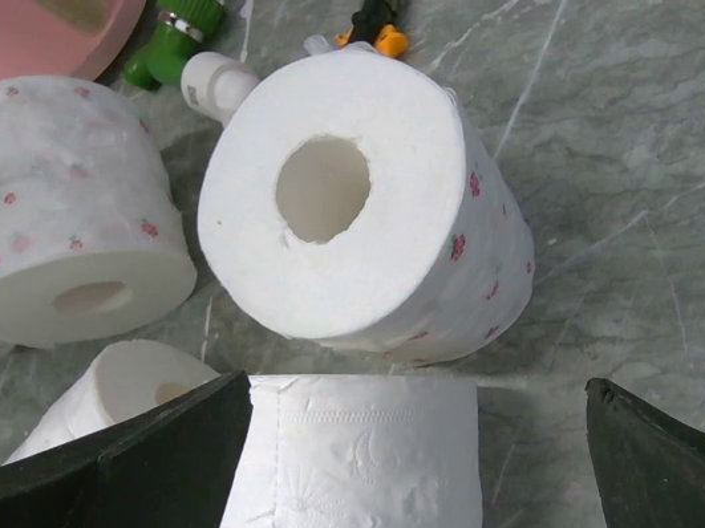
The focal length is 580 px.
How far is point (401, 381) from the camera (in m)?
0.207
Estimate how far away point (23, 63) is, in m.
0.418
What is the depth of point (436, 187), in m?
0.190
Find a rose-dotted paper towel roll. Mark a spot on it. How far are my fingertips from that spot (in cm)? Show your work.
Where the fingertips would meet: pixel (413, 388), depth ≈ 14.9 cm
Rose-dotted paper towel roll: pixel (71, 224), depth ≈ 28.3 cm
Ahead = object depth - fingertip depth = 28.3 - 14.9 = 13.4 cm
Right of the fingertips ≈ -17.5 cm
Down from the fingertips ≈ -6.4 cm
Straight-line distance = √(ahead² + right² + down²) = √(13.4² + (-17.5)² + (-6.4)²) = 23.0 cm
